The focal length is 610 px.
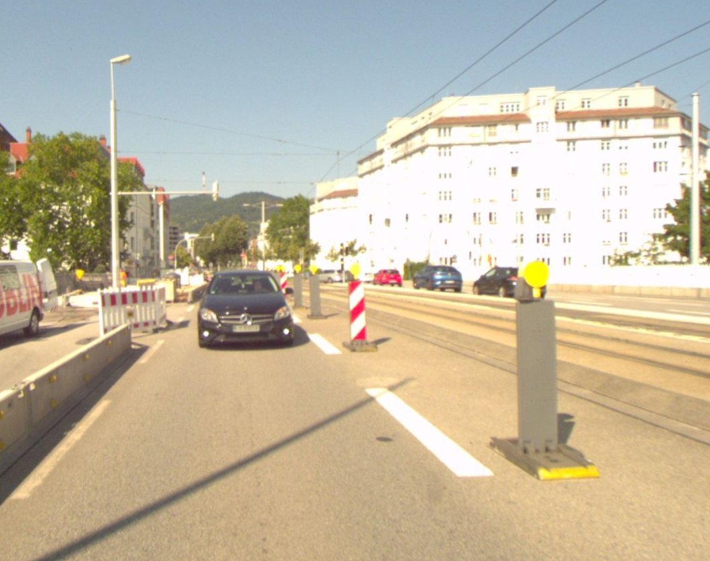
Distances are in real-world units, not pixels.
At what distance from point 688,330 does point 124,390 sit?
37.2 feet

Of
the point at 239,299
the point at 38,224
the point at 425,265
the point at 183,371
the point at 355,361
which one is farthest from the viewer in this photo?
the point at 425,265

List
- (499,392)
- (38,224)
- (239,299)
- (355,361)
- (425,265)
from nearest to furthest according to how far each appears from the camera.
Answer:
(499,392) → (355,361) → (239,299) → (38,224) → (425,265)

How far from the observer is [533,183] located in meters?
82.3

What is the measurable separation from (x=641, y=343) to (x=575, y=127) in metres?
76.5

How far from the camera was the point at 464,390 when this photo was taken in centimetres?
812

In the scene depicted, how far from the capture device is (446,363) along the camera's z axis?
33.0ft

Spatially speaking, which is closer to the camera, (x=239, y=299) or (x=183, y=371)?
(x=183, y=371)

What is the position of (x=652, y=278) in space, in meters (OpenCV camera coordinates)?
(13.52, -0.15, 32.90)

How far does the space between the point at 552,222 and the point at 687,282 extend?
53466mm

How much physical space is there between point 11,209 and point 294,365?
188ft

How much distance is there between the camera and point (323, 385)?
8.42 metres

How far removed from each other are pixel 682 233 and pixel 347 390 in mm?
68422

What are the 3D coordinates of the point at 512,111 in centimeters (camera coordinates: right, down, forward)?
(1899, -2179, 8468)

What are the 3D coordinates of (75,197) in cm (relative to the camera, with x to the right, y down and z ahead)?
(-2982, -878, 6020)

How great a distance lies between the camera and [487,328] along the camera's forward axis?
13.7 meters

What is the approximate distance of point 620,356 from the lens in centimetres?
999

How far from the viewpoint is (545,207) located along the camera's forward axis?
82.5 metres

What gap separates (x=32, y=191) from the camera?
53.5m

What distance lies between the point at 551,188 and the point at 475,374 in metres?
77.6

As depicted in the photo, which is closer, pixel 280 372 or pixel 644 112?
pixel 280 372

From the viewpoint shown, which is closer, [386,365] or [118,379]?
[118,379]

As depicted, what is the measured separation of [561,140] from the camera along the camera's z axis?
82159 millimetres
